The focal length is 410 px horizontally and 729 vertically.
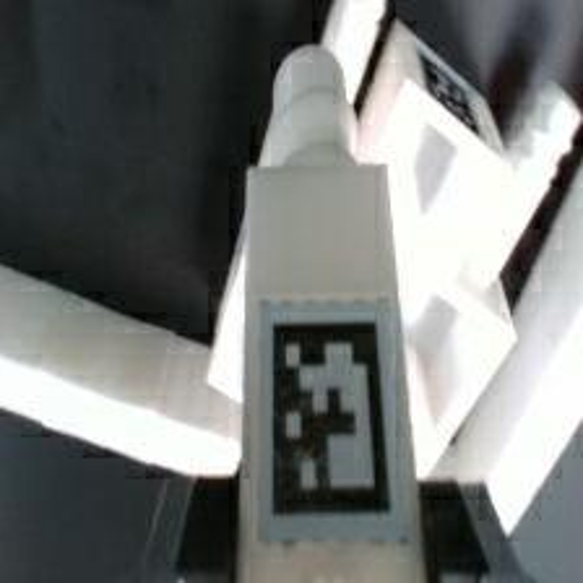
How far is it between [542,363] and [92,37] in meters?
0.189

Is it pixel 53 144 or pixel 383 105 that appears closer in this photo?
pixel 383 105

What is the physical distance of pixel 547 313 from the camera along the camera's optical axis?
0.167 meters

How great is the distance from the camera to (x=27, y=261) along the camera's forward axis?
7.64 inches

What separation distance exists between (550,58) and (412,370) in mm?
87

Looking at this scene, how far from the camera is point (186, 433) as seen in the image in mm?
186

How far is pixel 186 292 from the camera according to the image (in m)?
0.196

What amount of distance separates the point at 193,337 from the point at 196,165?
5.6cm

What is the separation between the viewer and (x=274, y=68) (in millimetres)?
154

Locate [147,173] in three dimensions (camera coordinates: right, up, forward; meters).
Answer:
(-0.063, 0.027, 0.174)

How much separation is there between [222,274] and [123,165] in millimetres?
49

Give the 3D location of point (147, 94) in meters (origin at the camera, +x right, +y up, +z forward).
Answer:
(-0.058, 0.042, 0.161)

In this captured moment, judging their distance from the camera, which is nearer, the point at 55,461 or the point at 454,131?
the point at 454,131

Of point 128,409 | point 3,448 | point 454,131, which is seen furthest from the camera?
point 3,448

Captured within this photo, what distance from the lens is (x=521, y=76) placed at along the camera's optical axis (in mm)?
151

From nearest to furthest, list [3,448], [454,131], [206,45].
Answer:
[454,131]
[206,45]
[3,448]

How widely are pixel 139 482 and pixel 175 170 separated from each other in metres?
0.131

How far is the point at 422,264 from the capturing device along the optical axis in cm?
14.9

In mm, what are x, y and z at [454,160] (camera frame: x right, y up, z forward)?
(60, 27, 157)

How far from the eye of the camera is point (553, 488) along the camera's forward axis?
0.233m

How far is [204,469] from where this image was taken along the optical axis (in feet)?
0.637

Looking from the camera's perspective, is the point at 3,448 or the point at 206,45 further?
the point at 3,448
